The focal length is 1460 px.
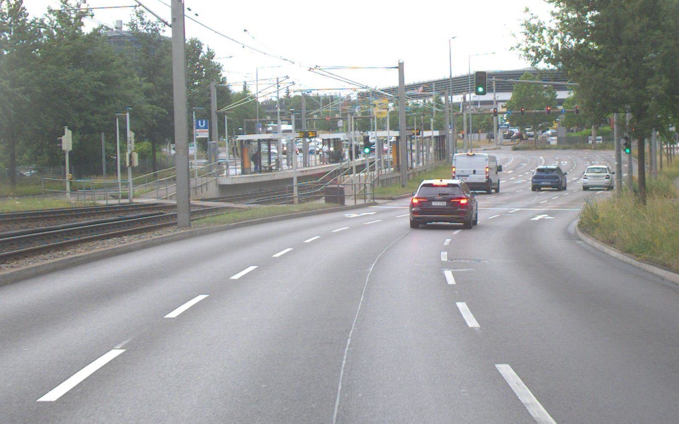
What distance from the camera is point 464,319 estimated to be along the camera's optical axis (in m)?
15.7

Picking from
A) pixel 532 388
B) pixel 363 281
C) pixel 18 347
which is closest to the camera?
pixel 532 388

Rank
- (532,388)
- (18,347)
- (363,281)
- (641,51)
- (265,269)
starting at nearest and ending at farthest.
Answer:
1. (532,388)
2. (18,347)
3. (363,281)
4. (265,269)
5. (641,51)

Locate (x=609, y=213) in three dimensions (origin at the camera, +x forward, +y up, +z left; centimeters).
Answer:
(3625, -3, -672)

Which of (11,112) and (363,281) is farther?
(11,112)

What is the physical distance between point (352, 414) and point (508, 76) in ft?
180

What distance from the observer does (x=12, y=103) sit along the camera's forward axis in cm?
7792

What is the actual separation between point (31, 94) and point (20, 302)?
6395 centimetres

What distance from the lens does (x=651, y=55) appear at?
1401 inches

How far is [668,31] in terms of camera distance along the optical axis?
37099 mm

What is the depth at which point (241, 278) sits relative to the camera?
21.7 metres

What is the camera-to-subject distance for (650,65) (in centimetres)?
3552

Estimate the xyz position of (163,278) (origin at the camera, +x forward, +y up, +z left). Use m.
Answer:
(21.72, -0.98, 2.62)

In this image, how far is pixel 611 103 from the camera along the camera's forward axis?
35960 mm

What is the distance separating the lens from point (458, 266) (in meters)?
25.0

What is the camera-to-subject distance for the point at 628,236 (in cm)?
3193

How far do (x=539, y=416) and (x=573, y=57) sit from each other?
92.8ft

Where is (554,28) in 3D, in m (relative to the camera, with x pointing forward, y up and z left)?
(37.32, 4.68, -5.50)

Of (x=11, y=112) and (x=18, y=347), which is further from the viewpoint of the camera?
(x=11, y=112)

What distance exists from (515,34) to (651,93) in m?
5.18

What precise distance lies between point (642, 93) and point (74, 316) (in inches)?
865

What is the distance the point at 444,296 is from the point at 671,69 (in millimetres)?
17694

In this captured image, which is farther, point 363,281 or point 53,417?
point 363,281
